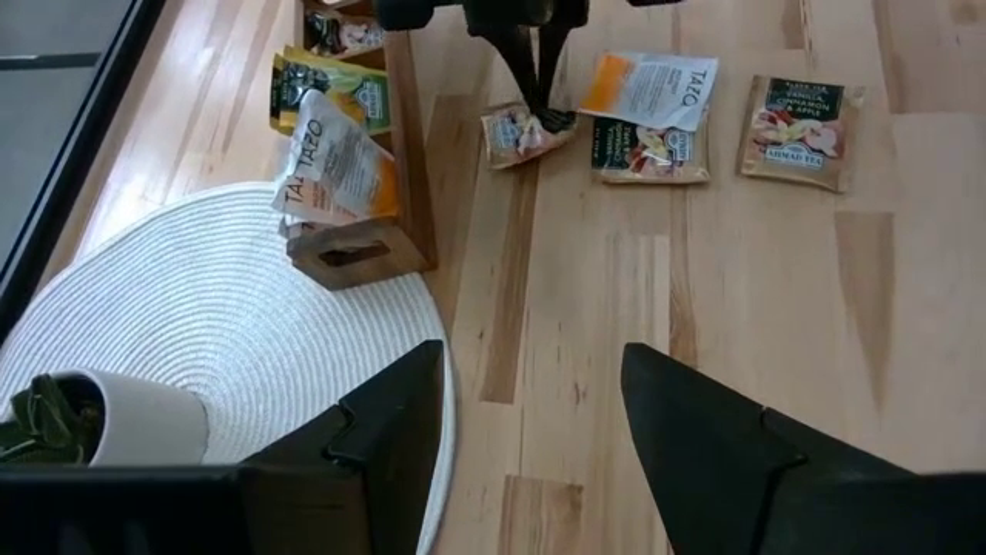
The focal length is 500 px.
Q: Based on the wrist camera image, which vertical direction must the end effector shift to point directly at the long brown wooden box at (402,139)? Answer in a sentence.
That's a move up.
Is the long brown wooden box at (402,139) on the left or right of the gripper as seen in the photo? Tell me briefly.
Left, that's it.
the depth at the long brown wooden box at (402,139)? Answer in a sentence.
It's 326 mm away.
